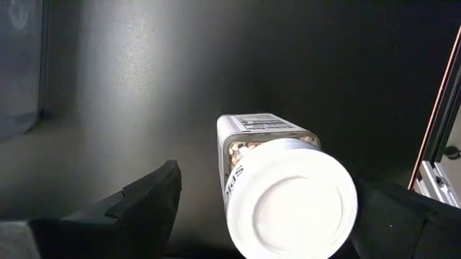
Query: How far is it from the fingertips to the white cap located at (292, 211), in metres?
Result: That's about 0.035 m.
